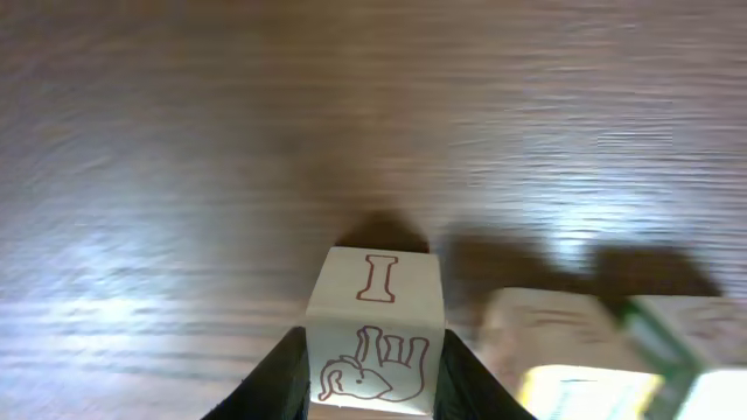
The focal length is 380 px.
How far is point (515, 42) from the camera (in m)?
0.086
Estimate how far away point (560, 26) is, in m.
0.084
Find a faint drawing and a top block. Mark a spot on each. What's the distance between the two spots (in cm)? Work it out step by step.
Faint drawing: pixel (379, 373), depth ≈ 8.4 cm
Top block: pixel (375, 313), depth ≈ 8.3 cm
Difference across the image ≈ 1.4 cm
Depth difference = 8.4 - 8.3 = 0.1 cm
Distance = √(difference across the image² + depth difference²) = √(1.4² + 0.1²) = 1.4 cm
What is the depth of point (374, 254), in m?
0.105
